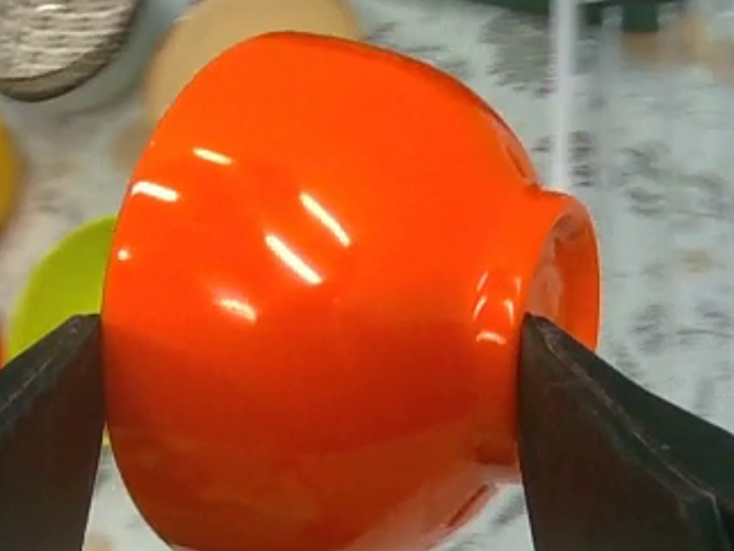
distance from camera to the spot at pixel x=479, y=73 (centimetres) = 46.1
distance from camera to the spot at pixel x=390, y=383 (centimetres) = 13.8
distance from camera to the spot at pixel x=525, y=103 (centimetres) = 44.8
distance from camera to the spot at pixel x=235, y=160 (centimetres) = 14.1
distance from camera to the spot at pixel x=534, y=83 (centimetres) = 45.1
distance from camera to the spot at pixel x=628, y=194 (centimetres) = 42.0
